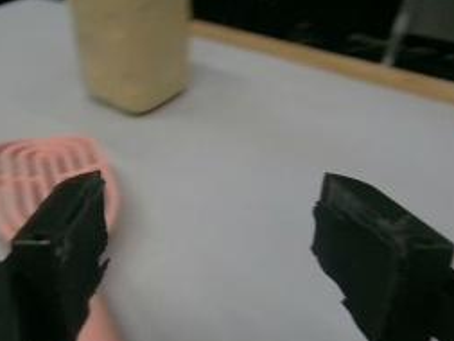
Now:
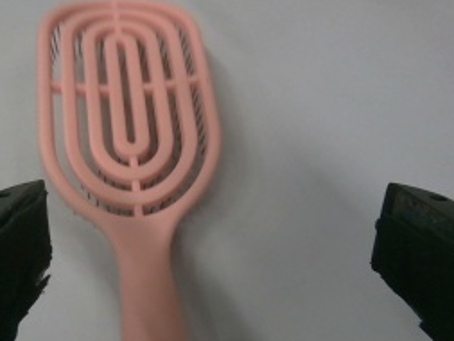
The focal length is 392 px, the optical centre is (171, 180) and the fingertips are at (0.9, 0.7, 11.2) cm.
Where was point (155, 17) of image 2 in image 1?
[67, 141]
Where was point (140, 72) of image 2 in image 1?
[59, 169]
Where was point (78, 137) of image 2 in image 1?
[18, 208]
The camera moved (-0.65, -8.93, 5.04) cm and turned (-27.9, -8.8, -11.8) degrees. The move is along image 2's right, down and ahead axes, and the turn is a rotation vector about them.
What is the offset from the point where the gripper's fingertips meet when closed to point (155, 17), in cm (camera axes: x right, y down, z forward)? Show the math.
Same point in image 1: (67, 141)
Lens distortion: small
With the camera's turn undone = (67, 141) rotated by (27.9, 8.8, 11.8) degrees = (150, -94)
Parallax in y = -94 - 17 = -111 px
Pixels from centre = -94 - 180 = -274 px
Depth = (focal length × move down - pixels from centre × move ahead) / parallax = (392 × (-8.93) - (-274) × 5.04) / (-111) = (-3500.56 - (-1380.96)) / (-111) = -2119.6 / (-111) = 19.1 cm
Right of the camera = (x - centre x) × depth / focal length = (155 - 171) × 19.1 / 392 = -0.8 cm
Down from the camera = (y - centre y) × depth / focal length = (17 - 180) × 19.1 / 392 = -7.9 cm
From the fingertips = (right, down, depth) - fingertips = (-0.8, -7.9, 19.1) - (0.9, 0.7, 11.2) = (-1.7, -8.6, 7.9) cm
Is that point where the fingertips would close? no
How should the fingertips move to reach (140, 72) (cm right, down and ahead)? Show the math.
Same point in image 1: (59, 169)
Lens distortion: small
With the camera's turn undone = (59, 169) rotated by (27.9, 8.8, 11.8) degrees = (137, -58)
Parallax in y = -58 - 72 = -130 px
Pixels from centre = -58 - 180 = -238 px
Depth = (focal length × move down - pixels from centre × move ahead) / parallax = (392 × (-8.93) - (-238) × 5.04) / (-130) = (-3500.56 - (-1199.52)) / (-130) = -2301.04 / (-130) = 17.7 cm
Right of the camera = (x - centre x) × depth / focal length = (140 - 171) × 17.7 / 392 = -1.4 cm
Down from the camera = (y - centre y) × depth / focal length = (72 - 180) × 17.7 / 392 = -4.9 cm
From the fingertips = (right, down, depth) - fingertips = (-1.4, -4.9, 17.7) - (0.9, 0.7, 11.2) = (-2.3, -5.6, 6.5) cm
Is that point where the fingertips would close? no
